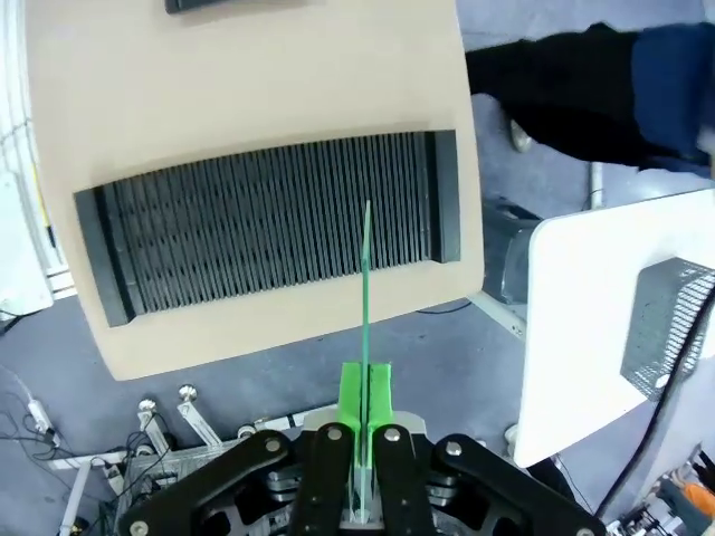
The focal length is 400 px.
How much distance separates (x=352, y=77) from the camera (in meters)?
0.469

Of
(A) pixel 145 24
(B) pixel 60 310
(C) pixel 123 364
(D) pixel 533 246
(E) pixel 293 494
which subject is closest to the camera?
(E) pixel 293 494

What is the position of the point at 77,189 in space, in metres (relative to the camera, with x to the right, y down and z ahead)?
(-0.363, -0.118, 0.423)

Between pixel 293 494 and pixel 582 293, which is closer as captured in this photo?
pixel 293 494

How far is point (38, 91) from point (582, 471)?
3.400m

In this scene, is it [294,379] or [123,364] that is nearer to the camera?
[123,364]

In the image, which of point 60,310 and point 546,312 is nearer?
point 546,312

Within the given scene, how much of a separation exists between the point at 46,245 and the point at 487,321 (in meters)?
1.696

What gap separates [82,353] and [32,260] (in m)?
1.040

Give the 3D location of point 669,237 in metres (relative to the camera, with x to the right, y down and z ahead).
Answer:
(0.732, -0.099, 0.730)

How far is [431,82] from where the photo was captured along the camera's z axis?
49.4 centimetres

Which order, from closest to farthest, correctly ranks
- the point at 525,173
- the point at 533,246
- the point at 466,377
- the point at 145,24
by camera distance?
1. the point at 145,24
2. the point at 533,246
3. the point at 525,173
4. the point at 466,377

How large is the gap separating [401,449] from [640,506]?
5.713 metres

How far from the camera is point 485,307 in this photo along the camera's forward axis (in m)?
0.996

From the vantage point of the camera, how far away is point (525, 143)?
4.859 feet

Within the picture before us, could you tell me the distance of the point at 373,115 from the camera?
0.492m

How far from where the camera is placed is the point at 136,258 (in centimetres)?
45.4

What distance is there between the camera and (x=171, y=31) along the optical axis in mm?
391

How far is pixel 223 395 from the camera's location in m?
1.567

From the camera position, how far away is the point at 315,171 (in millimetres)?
479

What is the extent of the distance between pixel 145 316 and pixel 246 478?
488mm

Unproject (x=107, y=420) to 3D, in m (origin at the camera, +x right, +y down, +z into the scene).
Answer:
(-1.103, 0.624, 1.460)

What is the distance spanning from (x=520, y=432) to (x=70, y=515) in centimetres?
172.4
